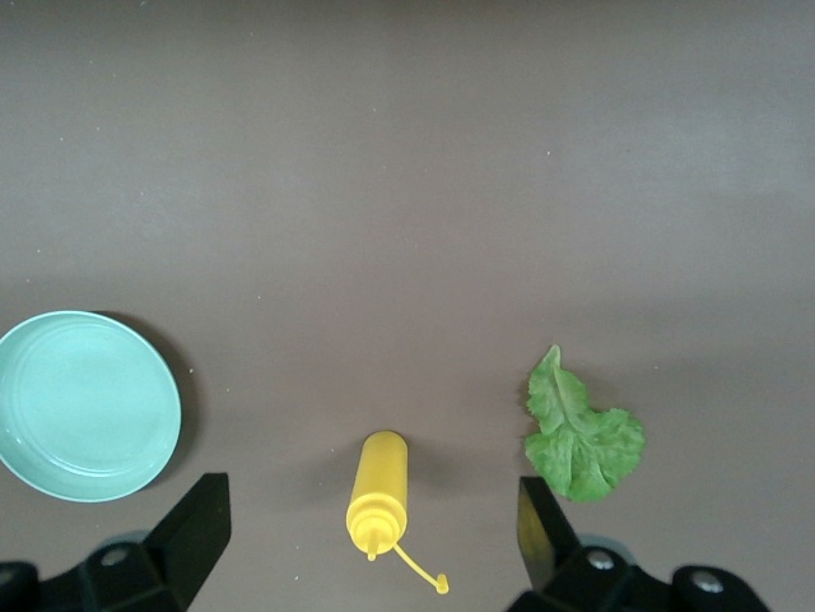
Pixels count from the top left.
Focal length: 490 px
To decrease the gap between the leaf at x=583, y=449 and the yellow bottle at x=377, y=509 by moving only the leaf at x=583, y=449, do I sweep it left or right in the image? left
A mislabeled point sits on the yellow bottle at x=377, y=509 although it was supposed to mark the leaf at x=583, y=449. Is the mistake an offset to the left or right? left
